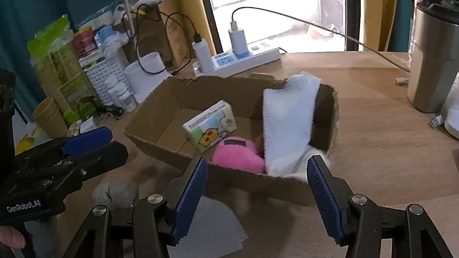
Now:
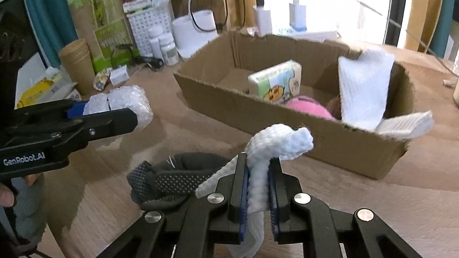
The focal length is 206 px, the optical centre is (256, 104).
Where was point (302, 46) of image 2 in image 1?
[231, 83]
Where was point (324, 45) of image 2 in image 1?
[250, 80]
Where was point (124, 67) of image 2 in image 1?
[91, 118]
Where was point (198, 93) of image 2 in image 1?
[145, 146]
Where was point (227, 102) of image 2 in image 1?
[165, 154]
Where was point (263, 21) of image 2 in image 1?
[202, 57]
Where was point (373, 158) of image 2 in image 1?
[293, 193]
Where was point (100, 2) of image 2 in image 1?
[58, 61]
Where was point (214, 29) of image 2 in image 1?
[163, 70]
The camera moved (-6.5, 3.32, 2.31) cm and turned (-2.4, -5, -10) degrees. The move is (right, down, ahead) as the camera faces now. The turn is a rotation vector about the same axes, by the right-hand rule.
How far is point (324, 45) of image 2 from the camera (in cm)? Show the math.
In image 1: (250, 80)
Lens distortion: too large to triangulate
Depth by eye: about 24.3 cm
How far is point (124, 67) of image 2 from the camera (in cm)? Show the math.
In image 1: (91, 118)
Lens distortion: too large to triangulate
Depth by eye: about 36.6 cm
